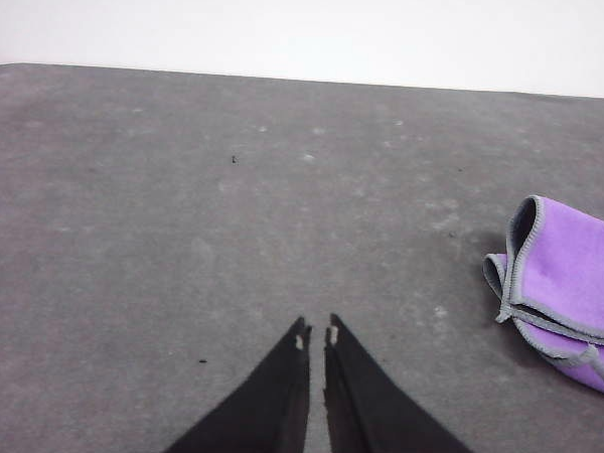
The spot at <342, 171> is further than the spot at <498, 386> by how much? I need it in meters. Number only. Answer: 0.206
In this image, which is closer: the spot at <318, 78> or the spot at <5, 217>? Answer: spot at <5, 217>
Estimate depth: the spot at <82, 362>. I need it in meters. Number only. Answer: 0.248
